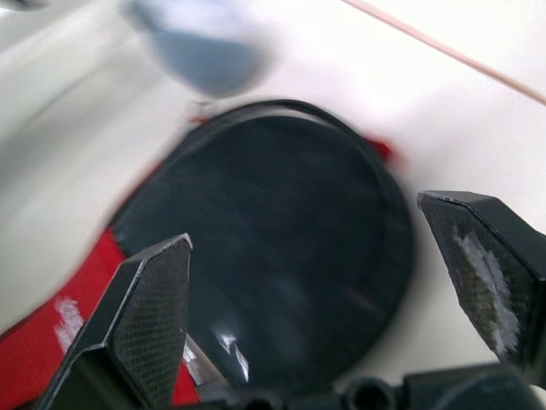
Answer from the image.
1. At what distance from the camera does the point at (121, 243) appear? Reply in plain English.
The point at (121, 243) appears at a camera distance of 20.9 cm.
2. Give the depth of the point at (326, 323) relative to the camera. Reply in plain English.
In camera coordinates, the point at (326, 323) has a depth of 17.5 cm.
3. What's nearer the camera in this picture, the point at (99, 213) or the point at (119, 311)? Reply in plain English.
Out of the point at (99, 213) and the point at (119, 311), closest to the camera is the point at (119, 311).
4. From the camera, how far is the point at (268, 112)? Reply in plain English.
Along the camera's viewing axis, the point at (268, 112) is 24.1 cm out.
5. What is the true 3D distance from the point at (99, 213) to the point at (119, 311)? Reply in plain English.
A straight line from the point at (99, 213) to the point at (119, 311) would be 20.3 cm long.
